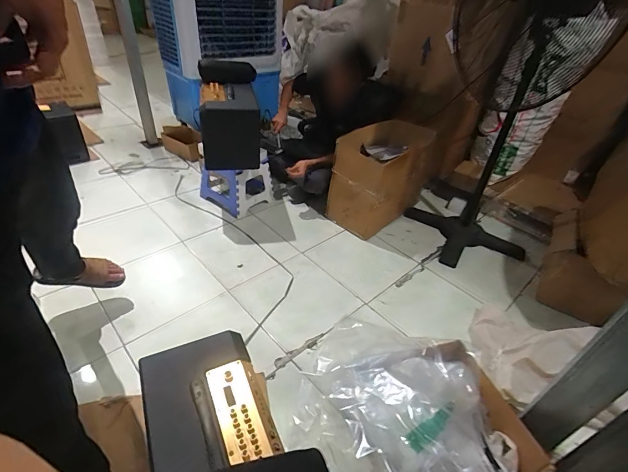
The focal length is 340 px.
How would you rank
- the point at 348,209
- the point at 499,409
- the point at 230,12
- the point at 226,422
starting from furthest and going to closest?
the point at 230,12
the point at 348,209
the point at 499,409
the point at 226,422

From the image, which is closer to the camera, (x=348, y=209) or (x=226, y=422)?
(x=226, y=422)

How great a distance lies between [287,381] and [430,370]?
438 millimetres

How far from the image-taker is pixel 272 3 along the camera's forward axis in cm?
228.5

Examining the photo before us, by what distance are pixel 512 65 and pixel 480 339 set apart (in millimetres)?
1223

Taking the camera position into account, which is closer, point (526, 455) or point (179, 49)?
point (526, 455)

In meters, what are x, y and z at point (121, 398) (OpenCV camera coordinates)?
(-0.558, 0.470, 0.984)

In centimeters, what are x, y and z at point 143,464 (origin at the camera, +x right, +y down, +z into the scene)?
(-43.3, 58.1, 86.4)

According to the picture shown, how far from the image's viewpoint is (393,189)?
5.246ft

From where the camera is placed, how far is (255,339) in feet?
3.923

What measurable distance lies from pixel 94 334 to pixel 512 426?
1302 mm

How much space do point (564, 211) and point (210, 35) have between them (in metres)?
2.188

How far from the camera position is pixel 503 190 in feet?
6.211

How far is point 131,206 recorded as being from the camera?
1.776 metres

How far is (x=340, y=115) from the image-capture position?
6.487 ft

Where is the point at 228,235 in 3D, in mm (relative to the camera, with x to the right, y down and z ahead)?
(-407, -1, 1618)

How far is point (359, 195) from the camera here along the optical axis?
5.233 feet

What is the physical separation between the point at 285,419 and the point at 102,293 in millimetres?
833

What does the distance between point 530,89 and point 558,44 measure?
180 mm

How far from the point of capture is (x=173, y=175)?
2024mm

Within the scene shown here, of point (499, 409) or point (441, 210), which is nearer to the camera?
point (499, 409)

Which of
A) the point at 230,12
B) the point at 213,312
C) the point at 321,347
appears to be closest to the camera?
the point at 321,347

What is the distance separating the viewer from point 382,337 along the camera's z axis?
120.9 cm
